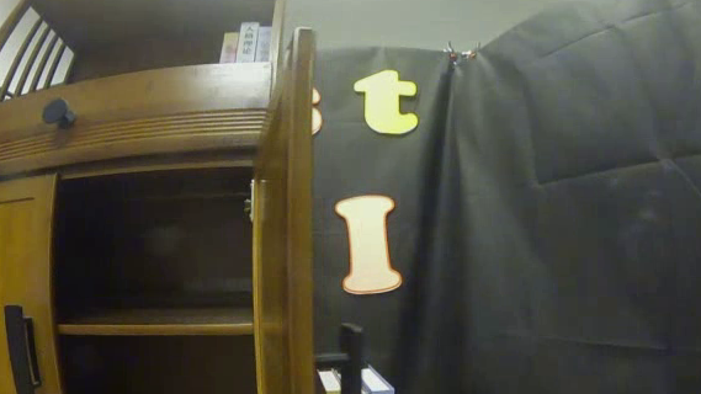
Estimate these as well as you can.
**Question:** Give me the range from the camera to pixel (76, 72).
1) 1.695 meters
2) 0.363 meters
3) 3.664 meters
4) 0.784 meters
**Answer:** 4

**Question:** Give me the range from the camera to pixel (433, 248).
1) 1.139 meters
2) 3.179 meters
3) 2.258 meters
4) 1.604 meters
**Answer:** 1

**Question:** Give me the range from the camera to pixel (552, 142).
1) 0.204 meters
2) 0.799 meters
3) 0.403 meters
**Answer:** 2

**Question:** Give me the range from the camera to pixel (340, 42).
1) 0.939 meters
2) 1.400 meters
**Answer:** 2

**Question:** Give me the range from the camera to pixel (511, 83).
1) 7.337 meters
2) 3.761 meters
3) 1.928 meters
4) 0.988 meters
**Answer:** 4

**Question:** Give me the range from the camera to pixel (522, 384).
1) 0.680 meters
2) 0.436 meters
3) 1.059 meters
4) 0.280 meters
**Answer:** 1

